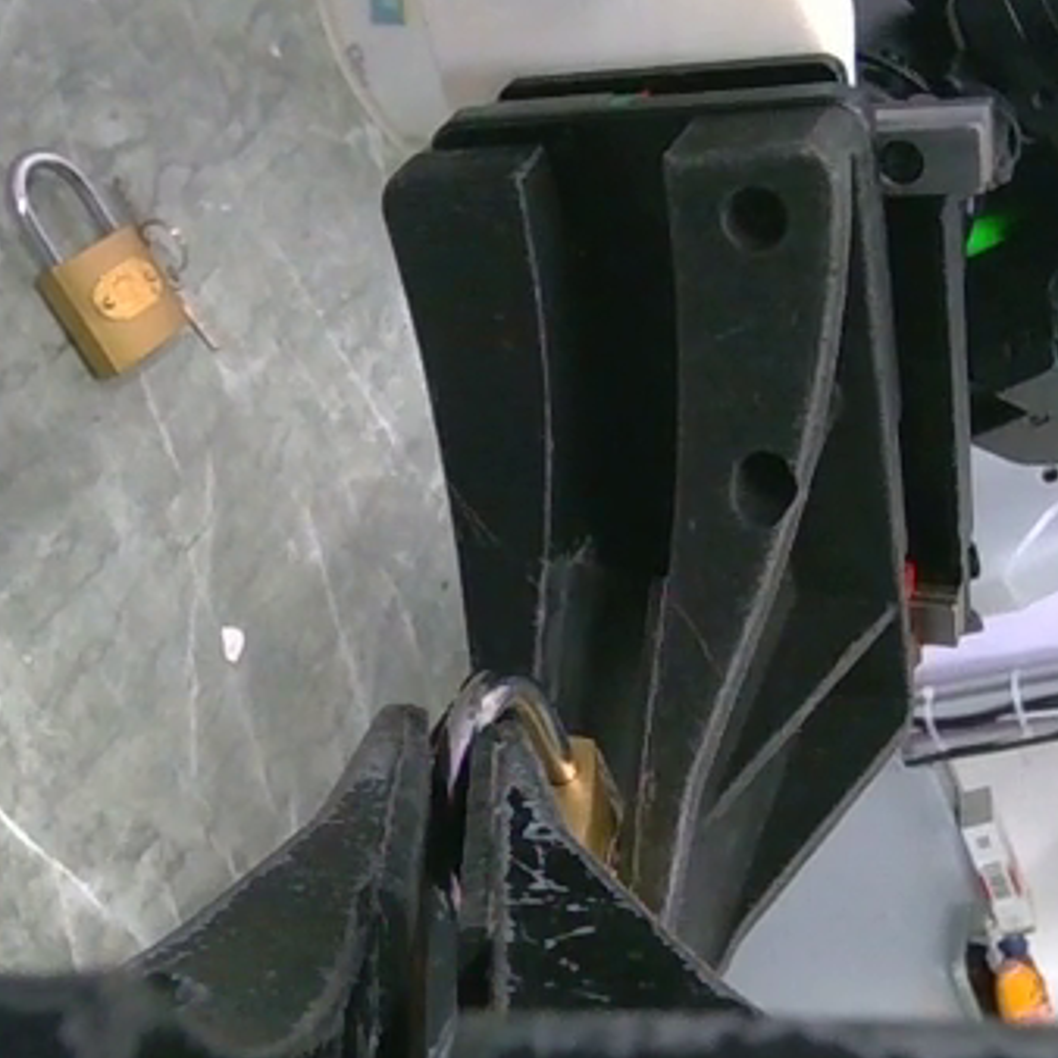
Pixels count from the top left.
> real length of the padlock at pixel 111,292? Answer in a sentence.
The longest side of the padlock at pixel 111,292 is approximately 2.4 inches.
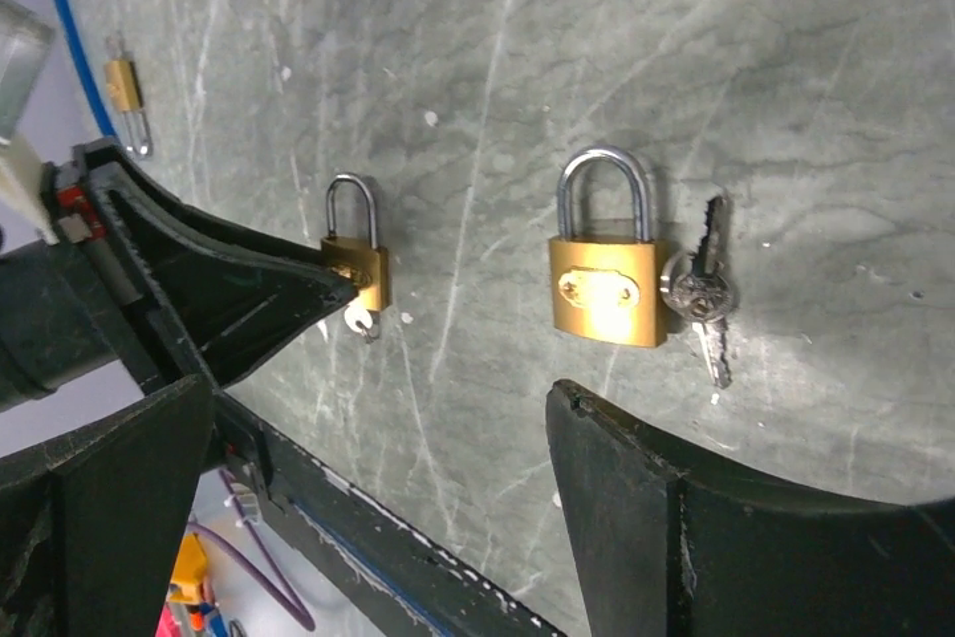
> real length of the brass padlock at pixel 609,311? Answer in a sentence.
The longest side of the brass padlock at pixel 609,311 is approximately 2.3 inches.
